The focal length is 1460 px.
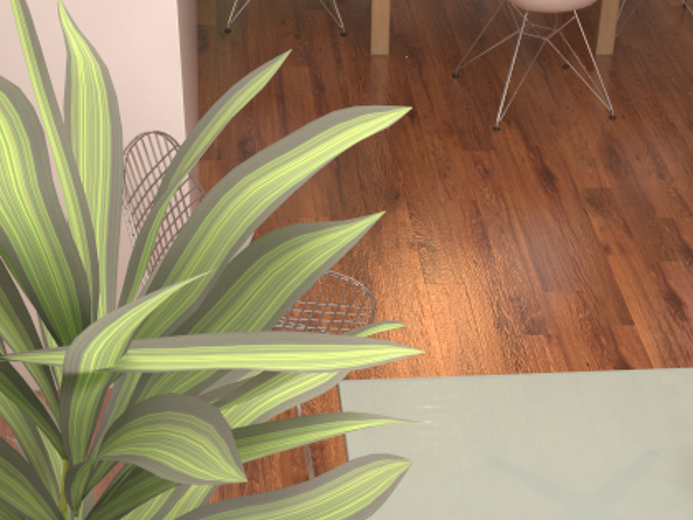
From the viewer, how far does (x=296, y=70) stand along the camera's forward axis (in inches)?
237

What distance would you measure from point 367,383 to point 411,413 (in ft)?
0.47

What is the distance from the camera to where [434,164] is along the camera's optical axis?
211 inches

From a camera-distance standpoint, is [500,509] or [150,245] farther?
[500,509]

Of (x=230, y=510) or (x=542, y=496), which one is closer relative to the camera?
(x=230, y=510)

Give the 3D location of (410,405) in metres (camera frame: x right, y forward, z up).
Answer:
(0.14, 3.17, -0.32)

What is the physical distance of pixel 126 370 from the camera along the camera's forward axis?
1139 millimetres

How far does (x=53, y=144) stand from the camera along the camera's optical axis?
1173 millimetres

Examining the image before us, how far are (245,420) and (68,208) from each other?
26 centimetres

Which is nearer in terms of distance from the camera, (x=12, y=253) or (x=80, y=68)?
(x=12, y=253)

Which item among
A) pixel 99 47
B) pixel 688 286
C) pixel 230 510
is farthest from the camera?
pixel 688 286

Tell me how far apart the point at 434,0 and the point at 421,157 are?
151 centimetres

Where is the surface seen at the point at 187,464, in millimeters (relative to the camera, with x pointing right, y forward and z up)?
(-112, 1033, -144)

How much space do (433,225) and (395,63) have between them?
131cm

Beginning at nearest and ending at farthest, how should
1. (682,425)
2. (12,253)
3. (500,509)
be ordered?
(12,253) < (500,509) < (682,425)

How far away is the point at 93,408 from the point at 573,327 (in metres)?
3.36

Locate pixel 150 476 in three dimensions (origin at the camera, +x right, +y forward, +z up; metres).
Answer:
(-0.16, 1.23, -0.18)

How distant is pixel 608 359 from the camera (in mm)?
4311

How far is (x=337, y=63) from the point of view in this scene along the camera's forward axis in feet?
19.9

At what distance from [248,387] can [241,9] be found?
524cm

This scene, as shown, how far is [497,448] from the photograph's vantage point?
3044 mm

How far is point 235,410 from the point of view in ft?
4.41

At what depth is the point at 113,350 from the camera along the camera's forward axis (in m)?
1.12
